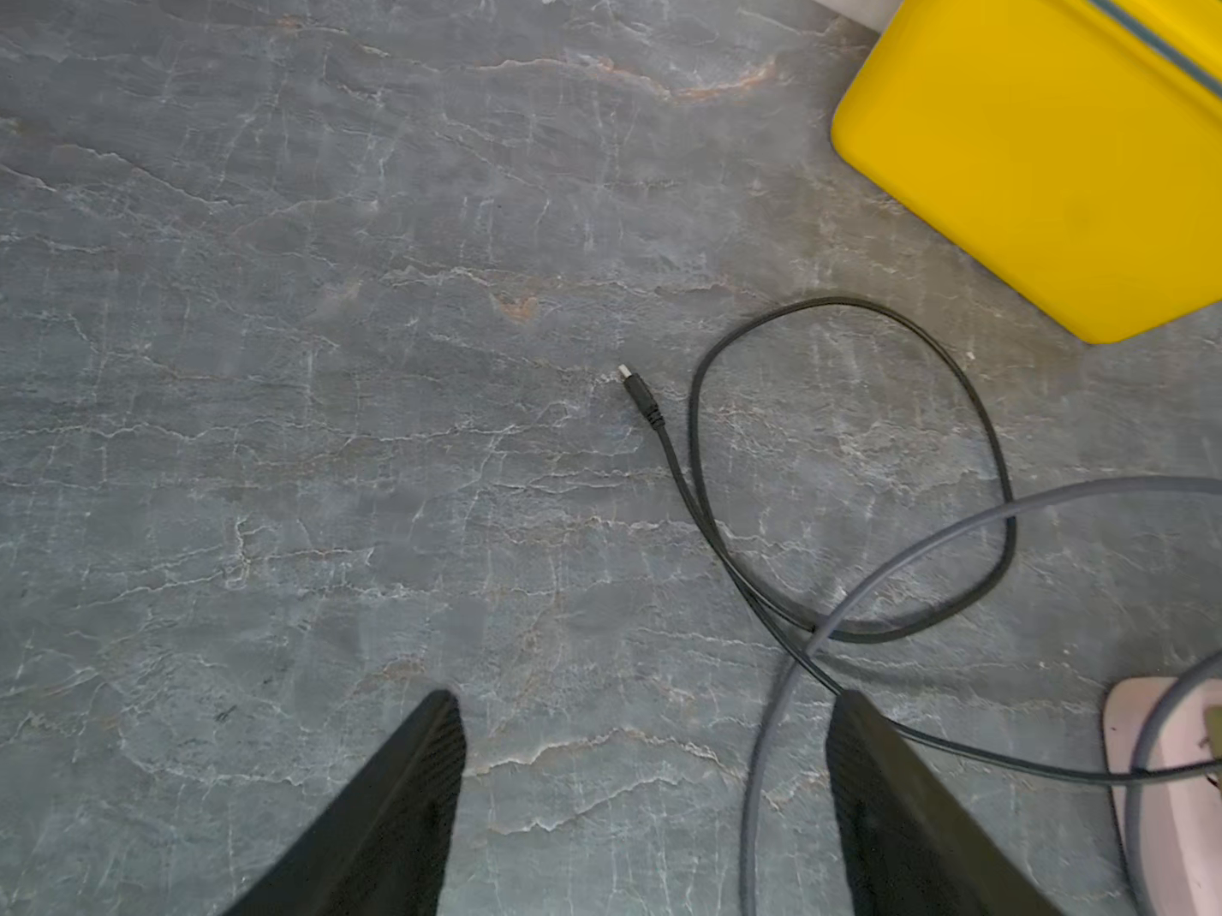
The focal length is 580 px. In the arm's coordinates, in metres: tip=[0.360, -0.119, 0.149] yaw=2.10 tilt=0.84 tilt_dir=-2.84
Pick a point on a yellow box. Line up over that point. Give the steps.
Yellow box: pixel (1147, 147)
Going straight down, the gripper lands at: (553, 659)
Error right in the image ~ 0.229 m
Error up in the image ~ 0.188 m
Image right, in the arm's axes = (cos(yaw), sin(yaw)) = (cos(2.10), sin(2.10)) = (-0.505, 0.863)
Image up, in the arm's axes = (-sin(yaw), cos(yaw)) = (-0.863, -0.505)
Move = error right * image right + error up * image up = 0.229 * (-0.505, 0.863) + 0.188 * (-0.863, -0.505) = (-0.278, 0.103) m
Target = tip + move = (0.360, -0.119) + (-0.278, 0.103) = (0.082, -0.016) m
Distance to move = sqrt((-0.278)**2 + 0.103**2) = 0.296 m
Lined up to begin with (within 0.02 m)? 0.296 >= 0.02, so no
